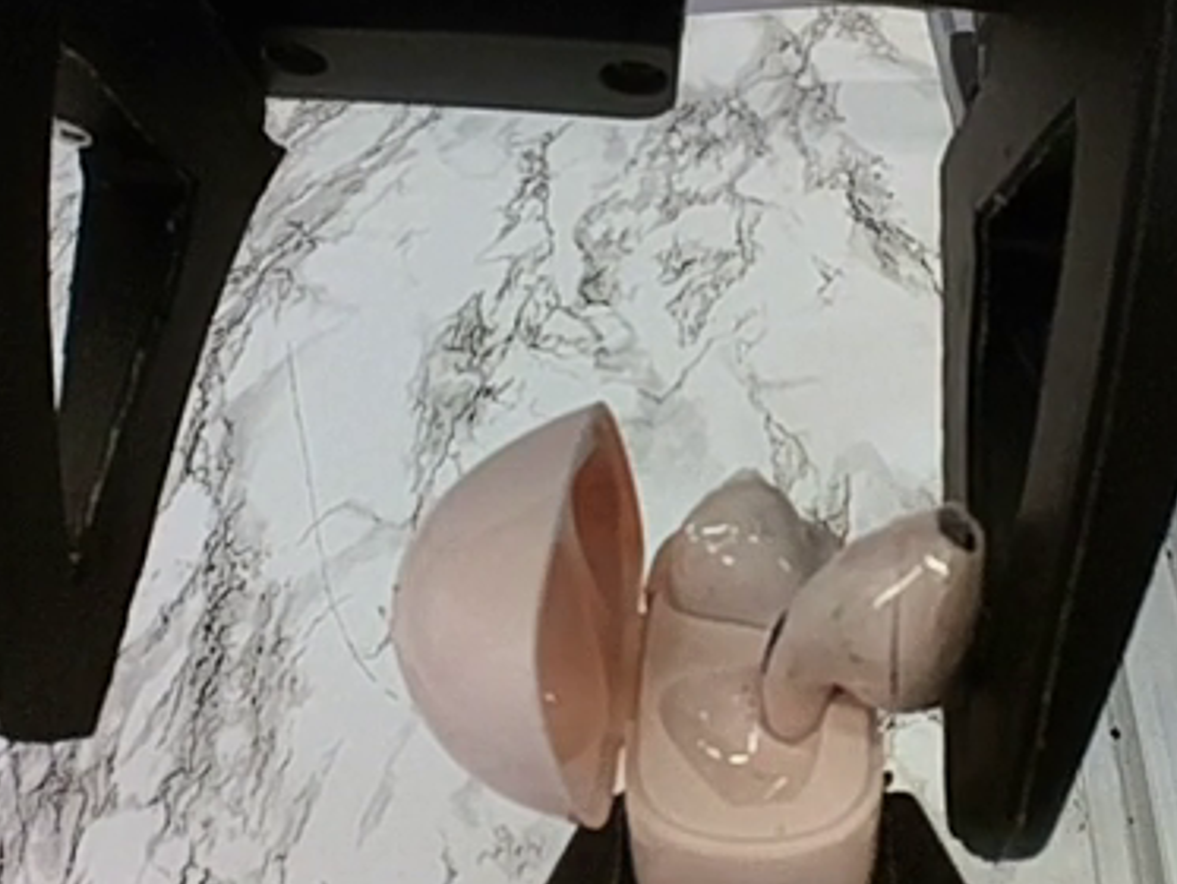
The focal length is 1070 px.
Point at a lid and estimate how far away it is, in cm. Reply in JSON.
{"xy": [519, 588], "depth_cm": 7.4}
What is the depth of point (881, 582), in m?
0.078
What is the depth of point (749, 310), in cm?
41.8
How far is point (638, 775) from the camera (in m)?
0.075
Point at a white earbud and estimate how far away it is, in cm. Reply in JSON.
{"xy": [875, 626], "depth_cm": 7.7}
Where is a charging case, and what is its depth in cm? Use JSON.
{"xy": [541, 658], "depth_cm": 7.0}
